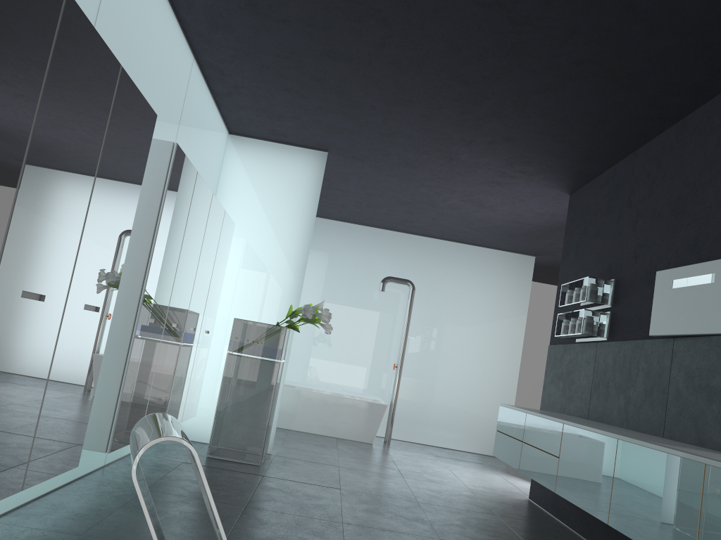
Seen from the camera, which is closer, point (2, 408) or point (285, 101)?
point (2, 408)

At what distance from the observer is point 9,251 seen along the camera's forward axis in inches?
99.6

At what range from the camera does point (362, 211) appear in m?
10.7

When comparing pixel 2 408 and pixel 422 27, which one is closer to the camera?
pixel 2 408

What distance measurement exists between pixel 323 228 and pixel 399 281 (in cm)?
187

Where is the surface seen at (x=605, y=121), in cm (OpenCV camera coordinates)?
(223, -148, 568)

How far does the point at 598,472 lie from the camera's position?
4134mm

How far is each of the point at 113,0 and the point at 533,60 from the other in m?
3.06

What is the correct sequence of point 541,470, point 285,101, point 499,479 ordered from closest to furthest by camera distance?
1. point 541,470
2. point 285,101
3. point 499,479

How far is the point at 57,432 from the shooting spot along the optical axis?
331 cm

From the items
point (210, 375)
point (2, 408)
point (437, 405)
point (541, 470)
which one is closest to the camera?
point (2, 408)

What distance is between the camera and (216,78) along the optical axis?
246 inches

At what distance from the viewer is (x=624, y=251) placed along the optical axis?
607cm

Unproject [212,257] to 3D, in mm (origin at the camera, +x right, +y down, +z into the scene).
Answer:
(-1498, -263, 6340)

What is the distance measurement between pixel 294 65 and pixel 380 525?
4049mm

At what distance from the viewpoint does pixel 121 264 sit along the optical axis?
3.81 meters

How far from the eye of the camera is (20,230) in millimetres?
2588

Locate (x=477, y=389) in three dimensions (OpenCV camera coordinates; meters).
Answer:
(2.14, 1.93, 11.41)

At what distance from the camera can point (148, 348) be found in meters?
4.67

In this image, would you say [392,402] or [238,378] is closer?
[238,378]

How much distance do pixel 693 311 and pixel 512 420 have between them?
2.21 meters

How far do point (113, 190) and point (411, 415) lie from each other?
8648 mm

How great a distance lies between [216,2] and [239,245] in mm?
3328
